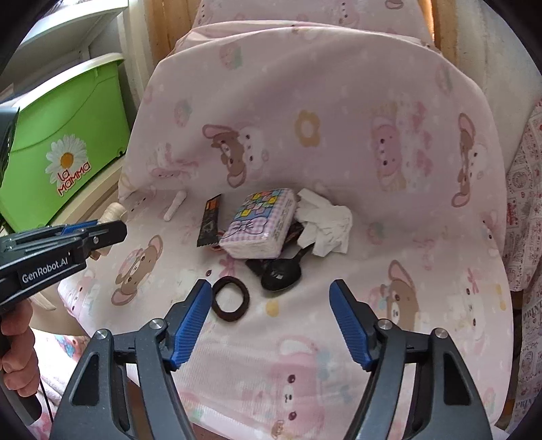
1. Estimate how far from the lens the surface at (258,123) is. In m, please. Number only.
0.186
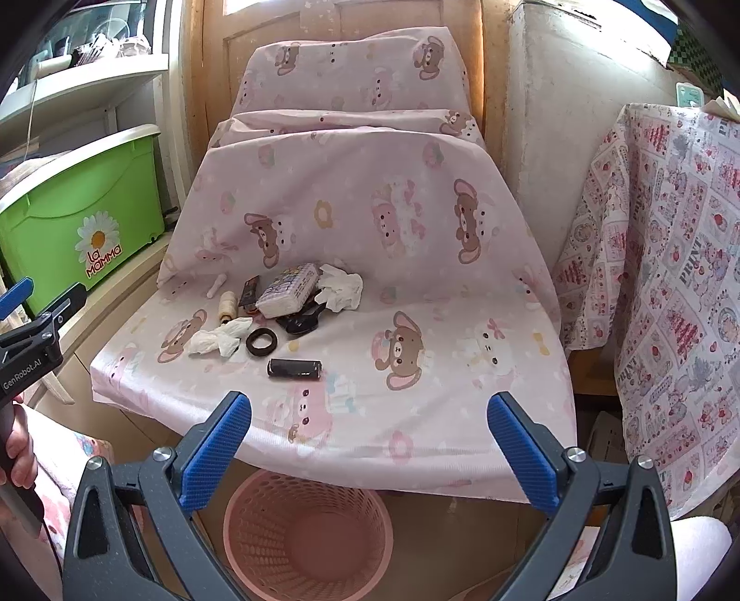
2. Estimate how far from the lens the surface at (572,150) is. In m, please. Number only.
0.302
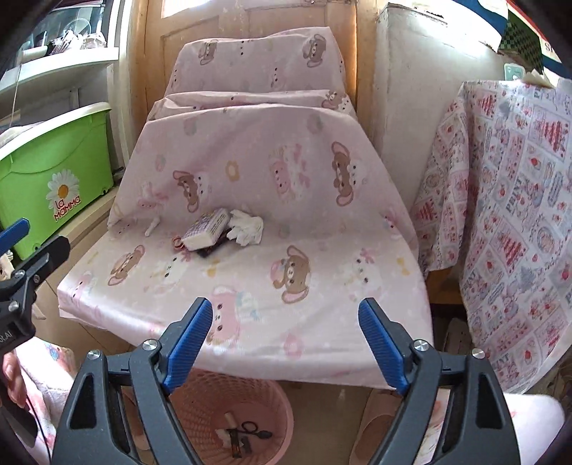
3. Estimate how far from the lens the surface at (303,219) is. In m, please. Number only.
0.345
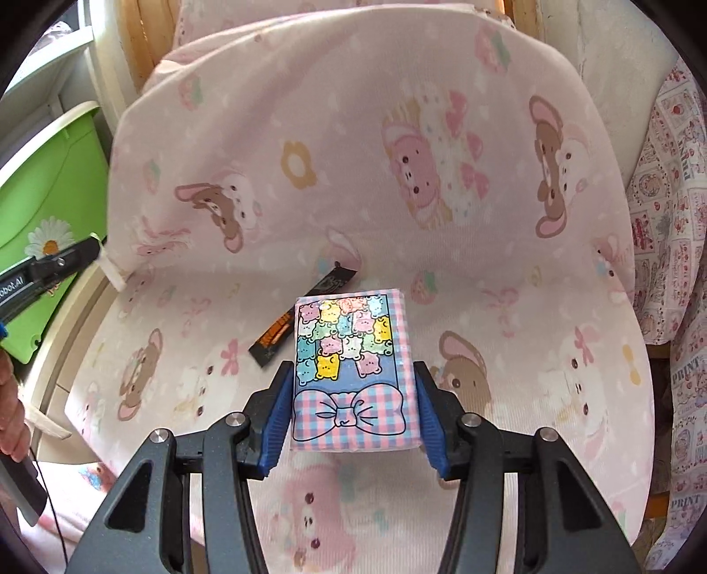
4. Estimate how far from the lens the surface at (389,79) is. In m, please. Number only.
0.112
